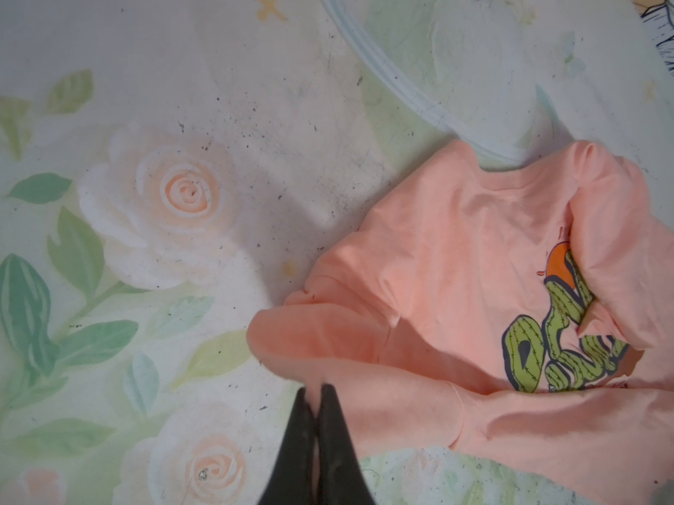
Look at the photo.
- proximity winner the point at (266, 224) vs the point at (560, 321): point at (266, 224)
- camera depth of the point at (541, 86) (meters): 0.298
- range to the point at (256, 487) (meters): 0.204
